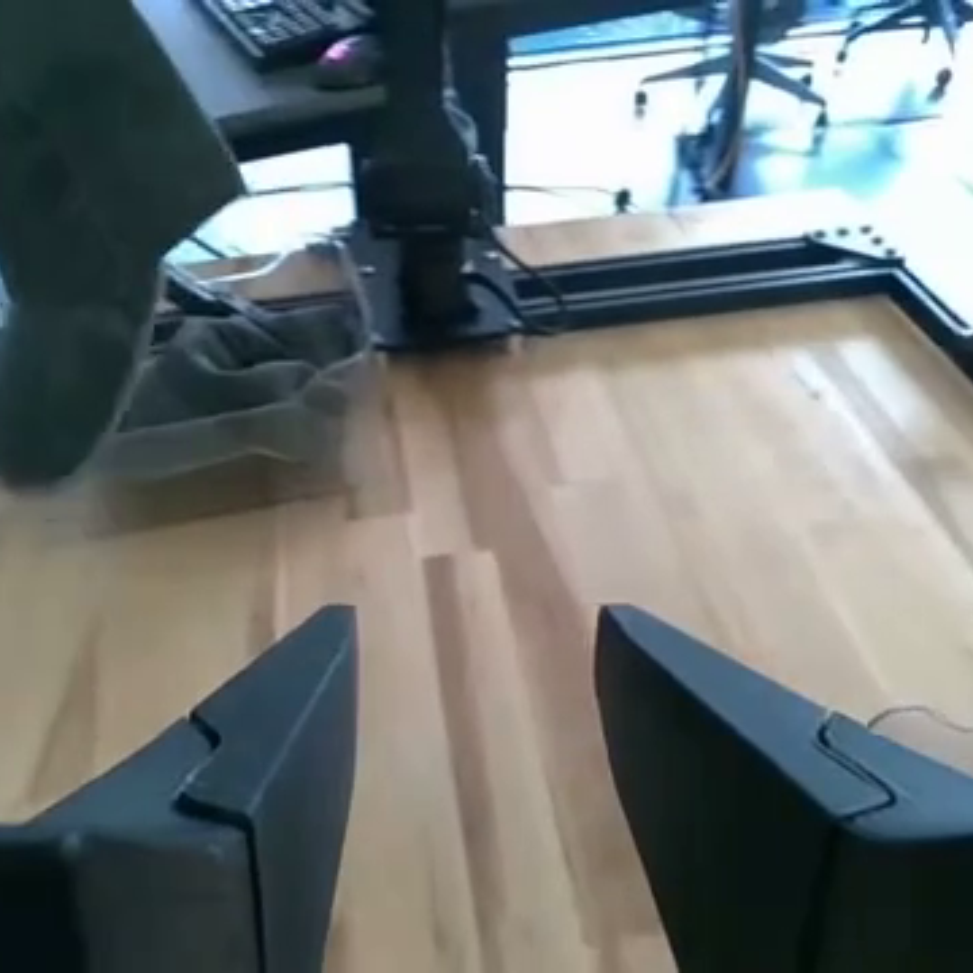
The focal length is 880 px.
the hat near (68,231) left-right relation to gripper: left
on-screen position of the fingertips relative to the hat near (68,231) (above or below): below
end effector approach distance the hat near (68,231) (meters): 0.278
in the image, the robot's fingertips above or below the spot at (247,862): above
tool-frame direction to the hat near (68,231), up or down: up
